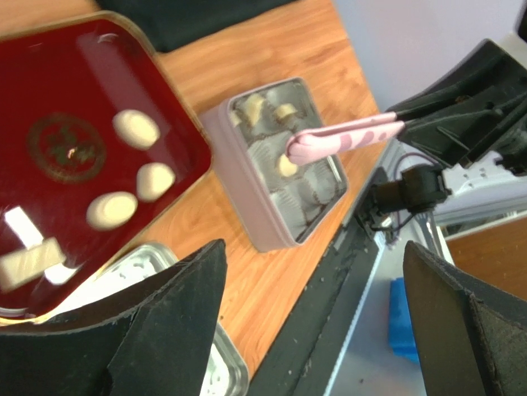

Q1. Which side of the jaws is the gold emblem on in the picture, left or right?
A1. left

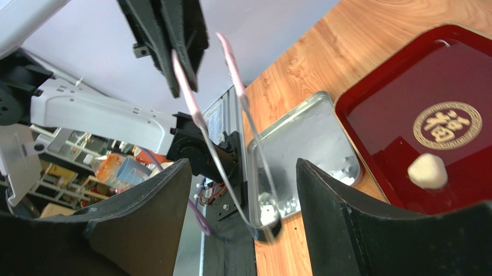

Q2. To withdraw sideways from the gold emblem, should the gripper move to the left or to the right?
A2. left

